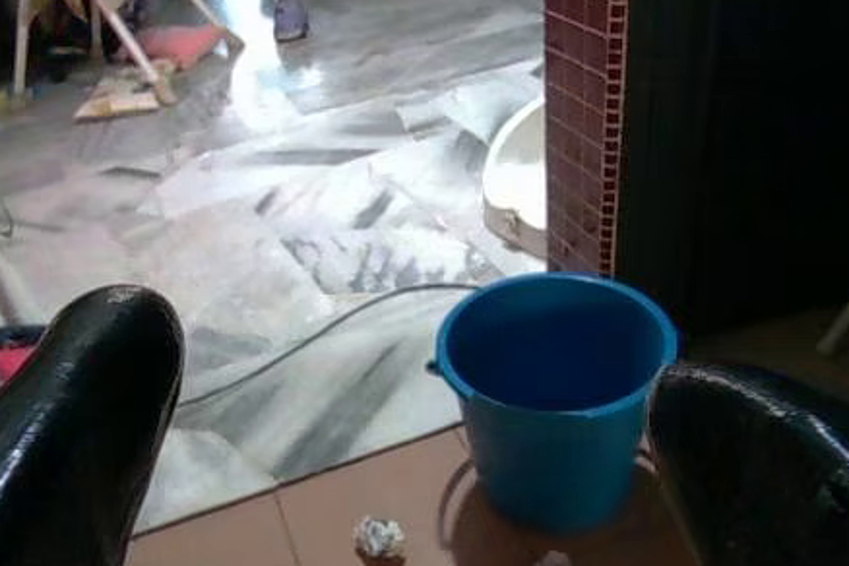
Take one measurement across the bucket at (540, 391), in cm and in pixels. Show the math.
Actual size: about 32.3 cm
Edges: (500, 510), (581, 275)
Apparent size = sqrt((581 - 500)^2 + (510 - 275)^2) = 249 px
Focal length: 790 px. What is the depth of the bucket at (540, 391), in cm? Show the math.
Depth = focal length * actual size / apparent size = 790 * 32.3 / 249 = 102.5 cm
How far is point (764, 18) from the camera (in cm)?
94.7
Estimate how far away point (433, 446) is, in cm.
116.7
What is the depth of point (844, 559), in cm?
6.7
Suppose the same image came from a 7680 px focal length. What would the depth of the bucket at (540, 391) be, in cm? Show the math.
Depth = focal length * actual size / apparent size = 7680 * 32.3 / 249 = 996.2 cm
